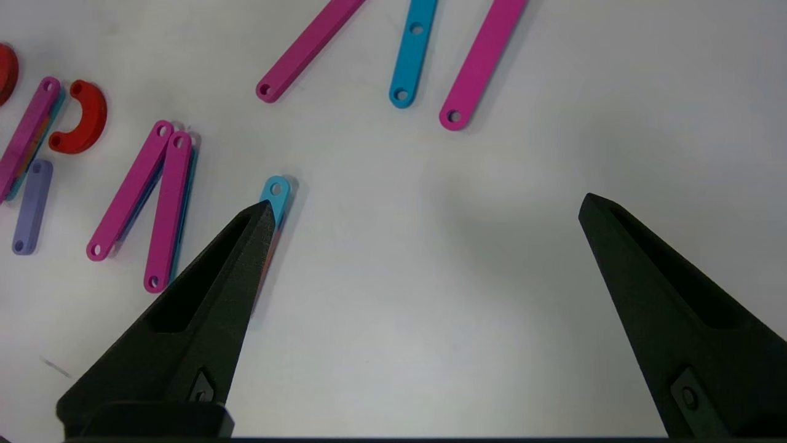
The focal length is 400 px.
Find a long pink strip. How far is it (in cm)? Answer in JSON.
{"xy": [179, 148], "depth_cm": 31.8}
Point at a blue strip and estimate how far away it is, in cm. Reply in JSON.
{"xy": [416, 32], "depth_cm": 29.4}
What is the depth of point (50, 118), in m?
0.367
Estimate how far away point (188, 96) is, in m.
0.336
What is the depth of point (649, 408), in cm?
23.3
